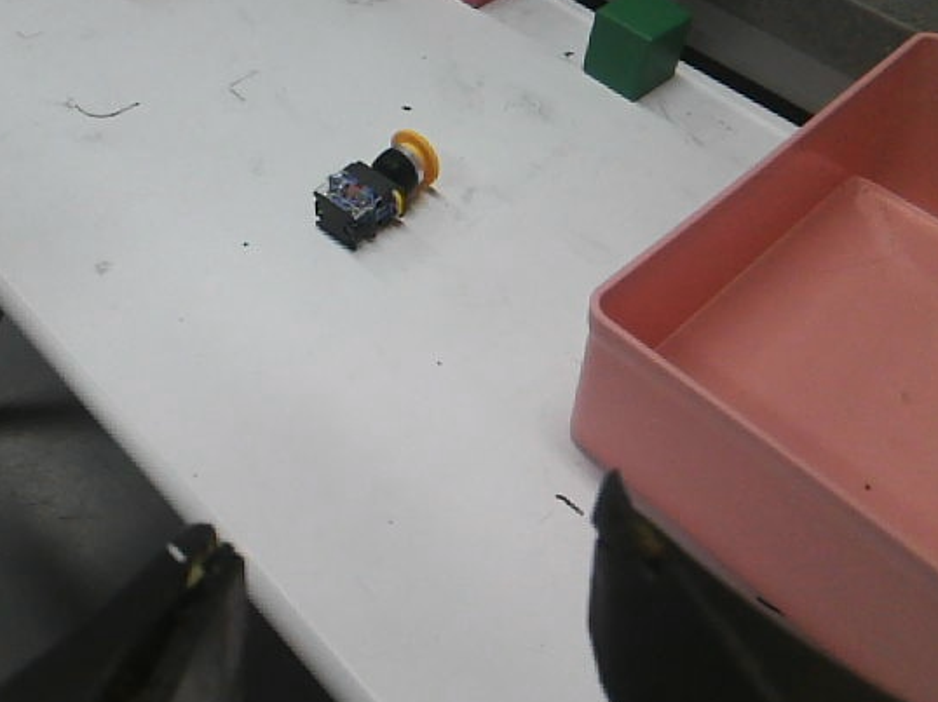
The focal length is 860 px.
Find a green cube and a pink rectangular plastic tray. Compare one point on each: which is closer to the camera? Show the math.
Green cube: pixel (638, 30), depth ≈ 57.1 cm
Pink rectangular plastic tray: pixel (771, 378), depth ≈ 45.9 cm
Comparison: 45.9 < 57.1
Closer to the camera: pink rectangular plastic tray
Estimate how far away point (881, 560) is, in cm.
31.1
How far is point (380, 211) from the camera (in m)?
0.501
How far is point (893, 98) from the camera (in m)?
0.499
